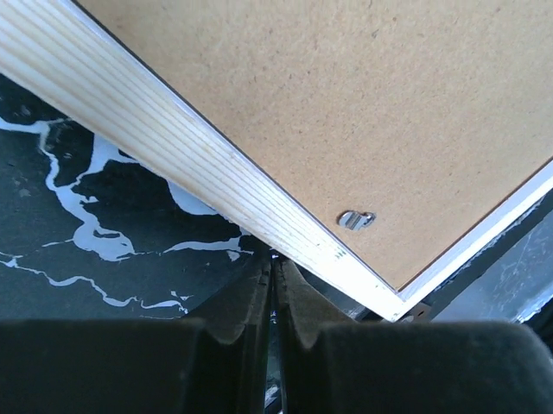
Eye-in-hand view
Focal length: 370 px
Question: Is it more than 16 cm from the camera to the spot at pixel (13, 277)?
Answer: No

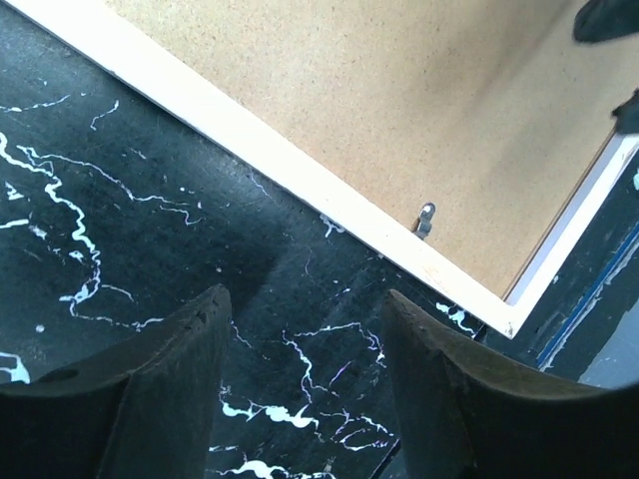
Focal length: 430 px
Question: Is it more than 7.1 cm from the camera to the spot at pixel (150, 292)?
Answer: Yes

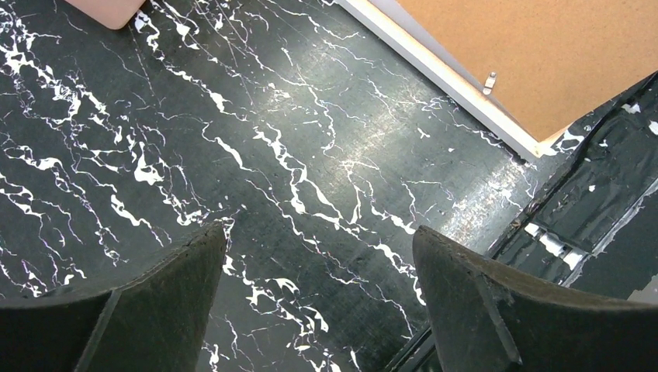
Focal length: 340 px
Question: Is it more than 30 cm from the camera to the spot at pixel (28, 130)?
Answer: Yes

